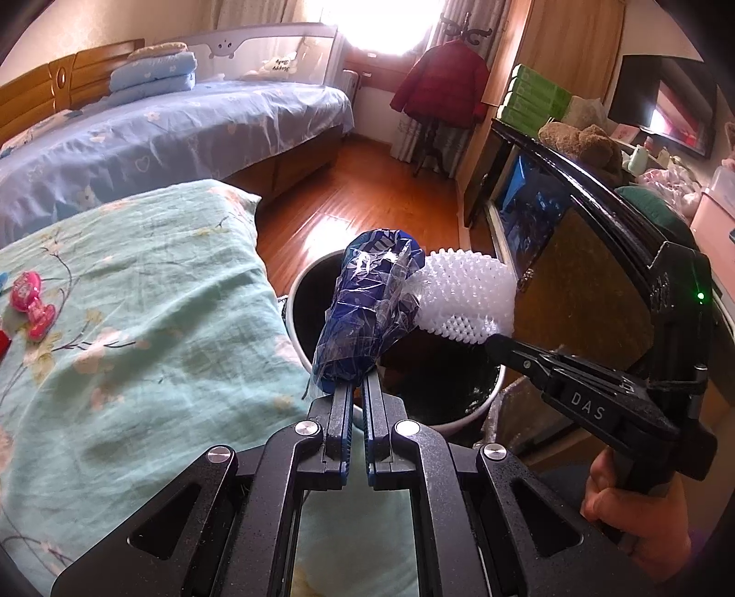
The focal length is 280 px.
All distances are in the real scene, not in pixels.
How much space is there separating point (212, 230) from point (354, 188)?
1441 millimetres

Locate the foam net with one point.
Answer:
[464, 301]

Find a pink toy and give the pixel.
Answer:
(32,302)

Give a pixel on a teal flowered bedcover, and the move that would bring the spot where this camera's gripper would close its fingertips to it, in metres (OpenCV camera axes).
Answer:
[137, 321], offset (-0.152, -0.021, 0.026)

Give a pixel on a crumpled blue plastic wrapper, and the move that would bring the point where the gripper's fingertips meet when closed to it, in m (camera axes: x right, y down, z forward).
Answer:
(367, 307), offset (0.005, -0.033, -0.015)

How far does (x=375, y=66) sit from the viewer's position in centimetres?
176.3

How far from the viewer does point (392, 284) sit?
127 mm

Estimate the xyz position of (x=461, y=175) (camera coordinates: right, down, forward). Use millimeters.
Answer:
(755, -900, 1769)

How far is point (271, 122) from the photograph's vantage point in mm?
790

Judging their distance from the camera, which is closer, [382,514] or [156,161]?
[382,514]

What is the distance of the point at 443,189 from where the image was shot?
1888 millimetres

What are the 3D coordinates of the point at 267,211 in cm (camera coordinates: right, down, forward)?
(-39.9, -41.3, 120.5)

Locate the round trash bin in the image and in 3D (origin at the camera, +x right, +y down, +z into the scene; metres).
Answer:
[294,299], at (-0.048, -0.003, 0.222)

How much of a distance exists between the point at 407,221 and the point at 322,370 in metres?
1.41

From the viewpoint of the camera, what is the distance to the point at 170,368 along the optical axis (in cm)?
14.4

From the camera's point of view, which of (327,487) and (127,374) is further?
(127,374)

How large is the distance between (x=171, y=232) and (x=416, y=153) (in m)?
2.27

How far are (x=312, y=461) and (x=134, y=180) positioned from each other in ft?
2.00

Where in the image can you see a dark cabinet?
[573, 256]

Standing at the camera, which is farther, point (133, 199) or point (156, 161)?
point (156, 161)

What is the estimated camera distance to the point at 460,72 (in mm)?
1305

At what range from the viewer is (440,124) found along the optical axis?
185.6cm

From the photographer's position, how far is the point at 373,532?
0.10 meters
